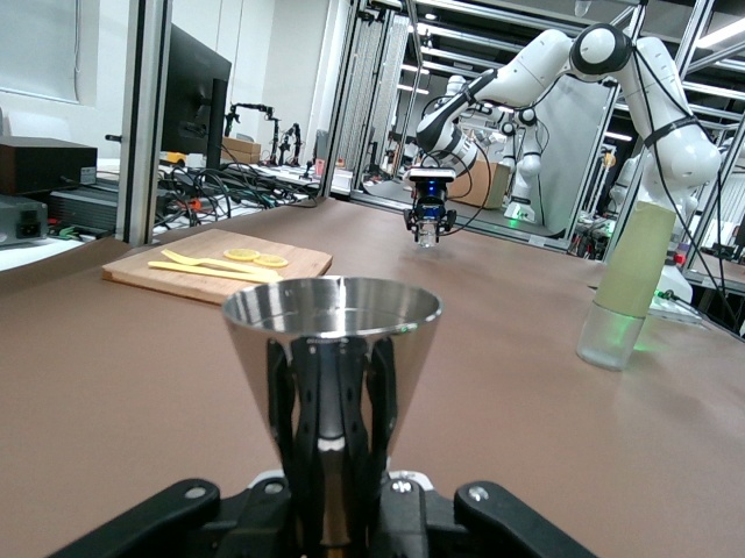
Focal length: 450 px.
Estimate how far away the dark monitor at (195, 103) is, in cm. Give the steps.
Physical size ≈ 31.6 cm
Edge pixels: (191, 153), (201, 43)
Size in pixels = √((201 - 191)² + (153 - 43)²) = 110 px
Depth = focal length · physical size / size in pixels = 450 · 31.6 / 110 = 129.3 cm
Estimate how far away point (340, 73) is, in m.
1.75
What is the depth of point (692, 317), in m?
1.01
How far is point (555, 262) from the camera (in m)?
1.53
